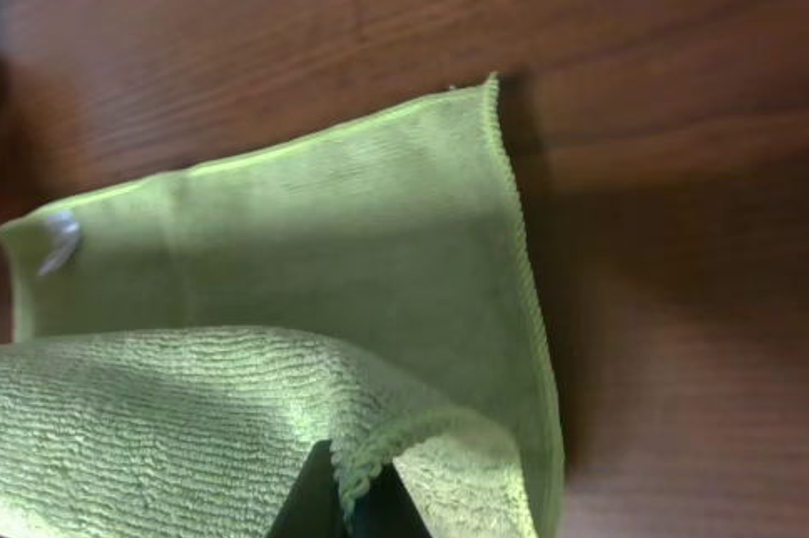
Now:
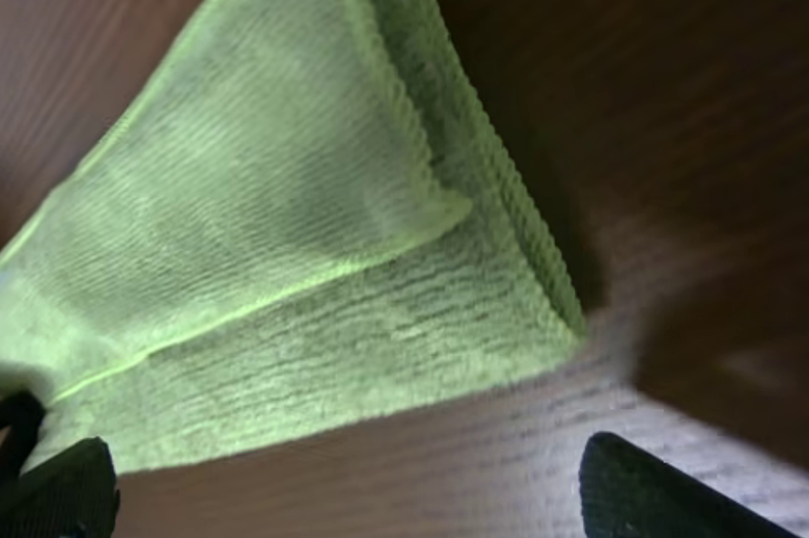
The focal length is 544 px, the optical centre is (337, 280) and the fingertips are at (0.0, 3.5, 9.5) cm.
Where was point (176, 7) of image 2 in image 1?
[347, 101]
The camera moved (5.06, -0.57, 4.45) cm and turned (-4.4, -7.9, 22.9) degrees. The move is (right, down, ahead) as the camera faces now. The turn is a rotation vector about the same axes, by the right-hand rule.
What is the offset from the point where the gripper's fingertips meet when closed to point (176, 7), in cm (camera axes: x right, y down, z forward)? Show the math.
In image 1: (347, 101)
Lens distortion: small
Corrected for the turn = (347, 101) rotated by (4.4, 7.9, -22.9) degrees = (340, 49)
Disparity in x = 340 - 176 = 164 px
Pixels from centre = 340 - 337 = 3 px
Depth = (focal length * move right - pixels from centre * move ahead) / disparity = (544 * 5.06 - 3 * 4.45) / 164 = (2752.64 - 13.35) / 164 = 2739.29 / 164 = 16.7 cm
Right of the camera = (x - centre x) * depth / focal length = (176 - 337) * 16.7 / 544 = -4.9 cm
Down from the camera = (y - centre y) * depth / focal length = (7 - 280) * 16.7 / 544 = -8.4 cm
Offset = (right, down, depth) - fingertips = (-4.9, -8.4, 16.7) - (0.0, 3.5, 9.5) = (-4.9, -11.9, 7.2) cm
Between the fingers? no
